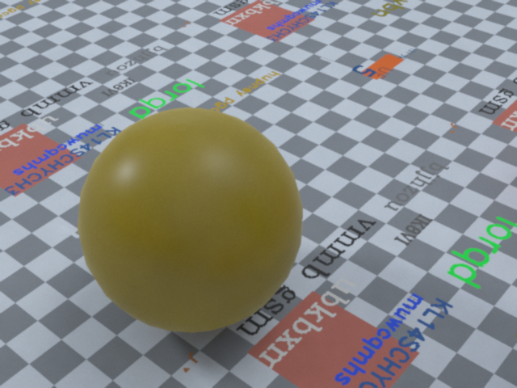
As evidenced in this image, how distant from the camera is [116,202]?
21.2 cm

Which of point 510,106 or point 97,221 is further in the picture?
point 510,106

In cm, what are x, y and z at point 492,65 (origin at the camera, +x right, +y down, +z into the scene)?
(12.2, -6.7, 38.7)

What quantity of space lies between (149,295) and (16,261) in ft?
0.295

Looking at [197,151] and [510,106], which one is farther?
[510,106]

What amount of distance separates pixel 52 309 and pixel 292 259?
91 mm

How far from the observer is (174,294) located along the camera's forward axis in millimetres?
213

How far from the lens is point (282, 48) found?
16.00 inches

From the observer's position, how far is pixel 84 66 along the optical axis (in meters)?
0.397

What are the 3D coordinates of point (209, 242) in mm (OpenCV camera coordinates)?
(-14, 13, 207)

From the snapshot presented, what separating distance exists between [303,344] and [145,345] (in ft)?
0.174

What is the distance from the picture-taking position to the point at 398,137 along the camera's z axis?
339 mm

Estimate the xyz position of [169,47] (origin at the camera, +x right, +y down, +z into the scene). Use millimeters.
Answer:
(-49, -81, 411)

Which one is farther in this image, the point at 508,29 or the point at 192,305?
the point at 508,29

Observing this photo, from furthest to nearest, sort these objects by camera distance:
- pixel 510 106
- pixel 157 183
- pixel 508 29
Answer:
1. pixel 508 29
2. pixel 510 106
3. pixel 157 183

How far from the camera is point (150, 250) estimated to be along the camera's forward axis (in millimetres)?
208

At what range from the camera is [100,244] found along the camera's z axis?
216mm

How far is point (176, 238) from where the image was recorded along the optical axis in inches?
8.12

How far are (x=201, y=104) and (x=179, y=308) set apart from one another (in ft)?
0.549

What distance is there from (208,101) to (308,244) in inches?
4.45

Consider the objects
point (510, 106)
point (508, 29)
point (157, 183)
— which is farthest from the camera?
point (508, 29)

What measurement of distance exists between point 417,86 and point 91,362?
8.49 inches

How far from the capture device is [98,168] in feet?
0.735
